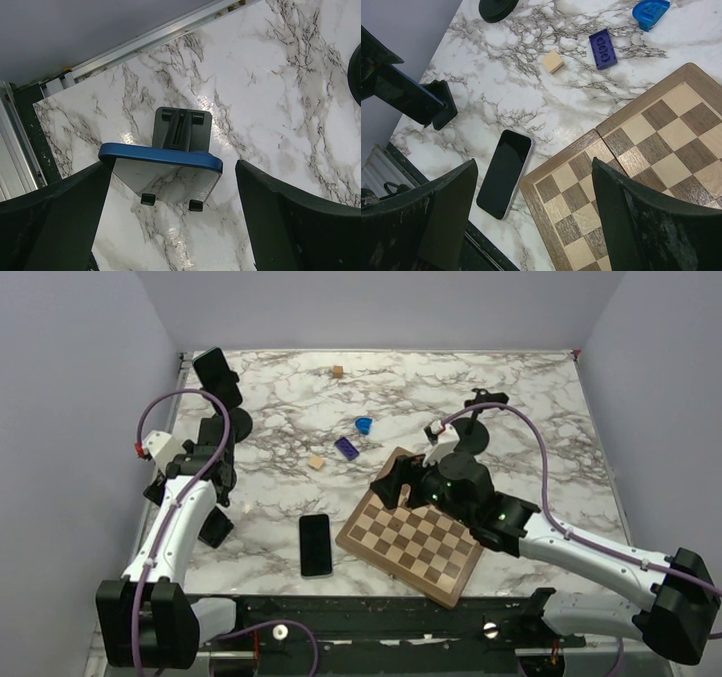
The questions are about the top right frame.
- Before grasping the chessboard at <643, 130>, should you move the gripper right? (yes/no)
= yes
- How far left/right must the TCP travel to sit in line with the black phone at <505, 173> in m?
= left: 0.058
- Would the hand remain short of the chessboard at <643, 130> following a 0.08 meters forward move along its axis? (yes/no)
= yes
